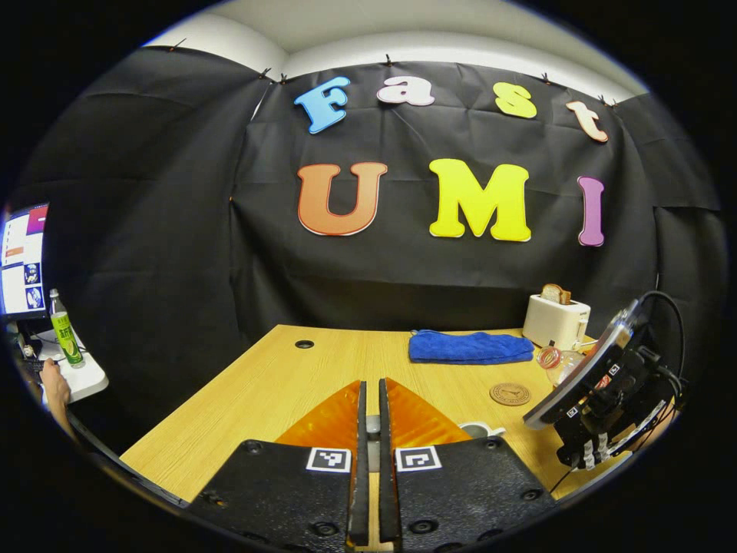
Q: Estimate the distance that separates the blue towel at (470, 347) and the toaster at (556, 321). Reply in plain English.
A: I get 27.1 centimetres.
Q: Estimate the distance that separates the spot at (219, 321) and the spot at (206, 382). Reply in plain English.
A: I get 26.4 centimetres.
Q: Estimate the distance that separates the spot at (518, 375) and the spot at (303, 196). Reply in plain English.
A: I get 87.4 centimetres.
